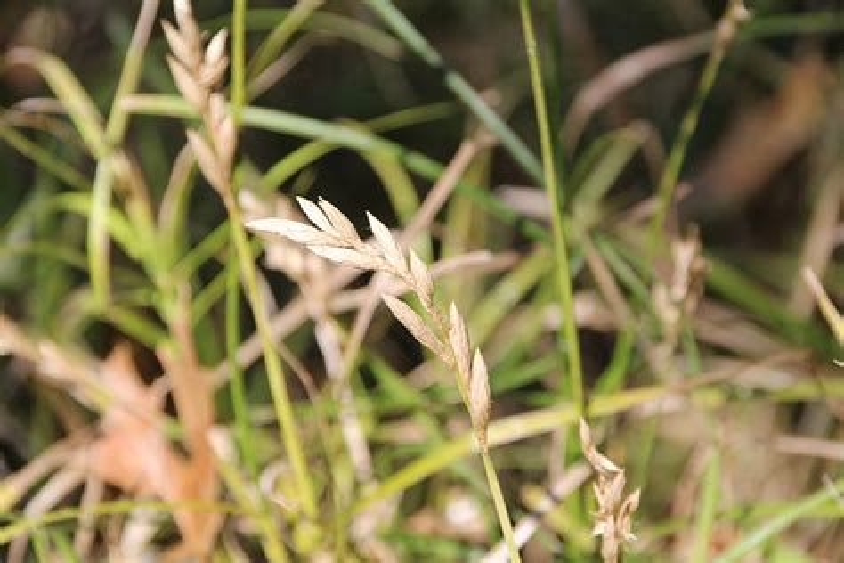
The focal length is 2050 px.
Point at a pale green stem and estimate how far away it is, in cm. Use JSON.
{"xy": [273, 364], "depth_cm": 33.5}
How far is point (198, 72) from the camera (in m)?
0.31
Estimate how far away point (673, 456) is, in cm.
49.5
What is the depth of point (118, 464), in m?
0.43
